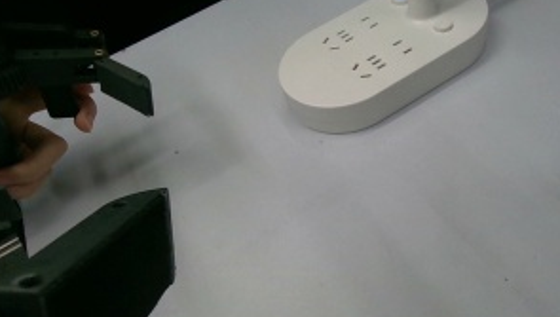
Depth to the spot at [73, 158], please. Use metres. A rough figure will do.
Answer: Its depth is about 0.39m.
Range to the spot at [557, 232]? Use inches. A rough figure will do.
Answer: It's about 9in away.
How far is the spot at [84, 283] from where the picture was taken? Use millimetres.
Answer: Somewhere near 68mm.
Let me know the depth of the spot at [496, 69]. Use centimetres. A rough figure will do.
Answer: I'd say 31cm.
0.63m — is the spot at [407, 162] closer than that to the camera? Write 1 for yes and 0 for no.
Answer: 1
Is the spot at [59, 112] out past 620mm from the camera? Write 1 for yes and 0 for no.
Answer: 0
